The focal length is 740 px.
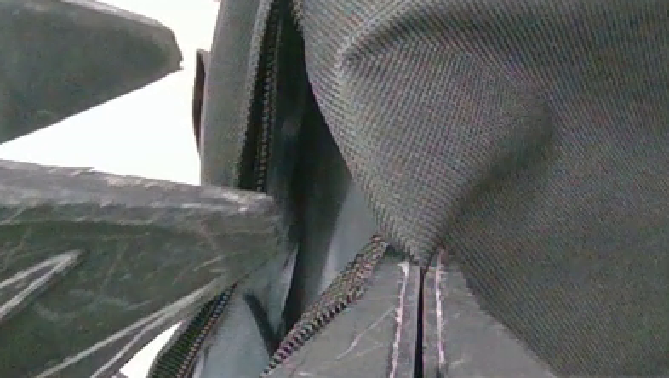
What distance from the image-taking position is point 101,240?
0.123 meters

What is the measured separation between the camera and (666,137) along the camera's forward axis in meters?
0.161

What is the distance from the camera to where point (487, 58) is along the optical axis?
13.8cm

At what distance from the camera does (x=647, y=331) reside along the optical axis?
18.5cm

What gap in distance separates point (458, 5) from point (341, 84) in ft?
0.084

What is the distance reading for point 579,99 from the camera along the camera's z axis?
150 millimetres

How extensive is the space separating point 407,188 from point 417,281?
0.059 feet

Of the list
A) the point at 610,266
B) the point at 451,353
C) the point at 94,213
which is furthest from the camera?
the point at 610,266

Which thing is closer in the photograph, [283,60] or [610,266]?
[283,60]

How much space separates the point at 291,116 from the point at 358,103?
2.4 centimetres

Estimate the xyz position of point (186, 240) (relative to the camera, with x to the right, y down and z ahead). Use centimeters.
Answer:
(-2.5, 0.9, 13.0)

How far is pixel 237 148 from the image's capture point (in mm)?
151

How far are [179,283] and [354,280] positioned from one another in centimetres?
3.1

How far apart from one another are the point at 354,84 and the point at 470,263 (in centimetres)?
4.8

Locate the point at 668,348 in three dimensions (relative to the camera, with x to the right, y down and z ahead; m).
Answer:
(0.091, 0.043, 0.190)

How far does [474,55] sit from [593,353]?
0.091 m

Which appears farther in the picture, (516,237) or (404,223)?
(516,237)

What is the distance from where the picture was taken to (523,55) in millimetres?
140

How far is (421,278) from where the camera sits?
4.89 inches

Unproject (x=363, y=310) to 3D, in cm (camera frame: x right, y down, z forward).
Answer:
(0.5, 1.8, 10.8)

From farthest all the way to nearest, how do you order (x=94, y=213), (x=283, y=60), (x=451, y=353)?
(x=283, y=60) → (x=94, y=213) → (x=451, y=353)

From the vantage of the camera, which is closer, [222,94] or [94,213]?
[94,213]

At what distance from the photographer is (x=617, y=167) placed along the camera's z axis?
0.161 metres
